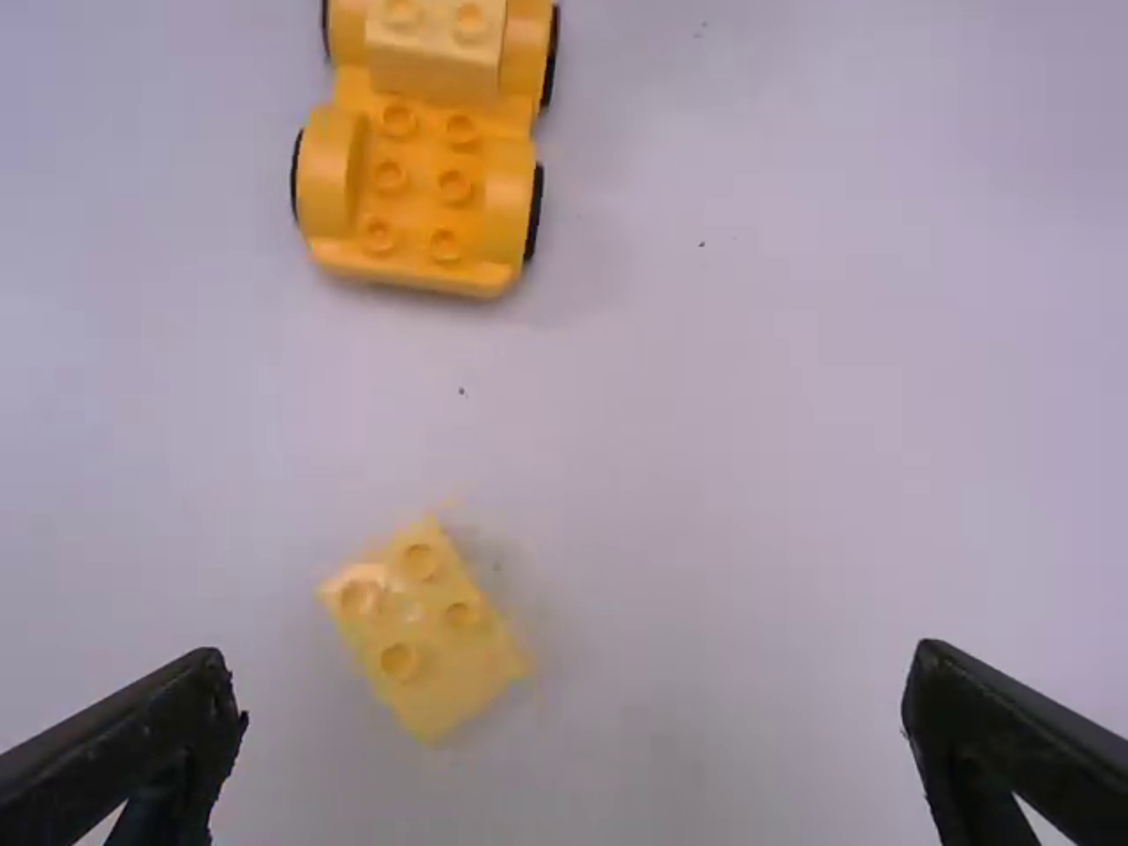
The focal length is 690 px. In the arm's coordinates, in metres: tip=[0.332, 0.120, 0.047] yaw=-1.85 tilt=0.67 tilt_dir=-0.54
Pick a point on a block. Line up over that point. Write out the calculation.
Block: at (436, 651)
Going straight down, the gripper lands at: (513, 634)
Gap right in the image ≈ -0.018 m
Gap up in the image ≈ -0.004 m
Image right, in the arm's axes = (cos(yaw), sin(yaw)) = (cos(-1.85), sin(-1.85)) = (-0.276, -0.961)
Image up, in the arm's axes = (-sin(yaw), cos(yaw)) = (0.961, -0.276)
Move = gap right × image right + gap up × image up = -0.018 × (-0.276, -0.961) + (-0.004) × (0.961, -0.276) = (0.001, 0.018) m
Target = tip + move = (0.332, 0.120) + (0.001, 0.018) = (0.333, 0.138) m
Length of the move = √(0.001² + 0.018²) = 0.018 m
Lined up to begin with (within 0.02 m)? 0.018 < 0.02, so yes
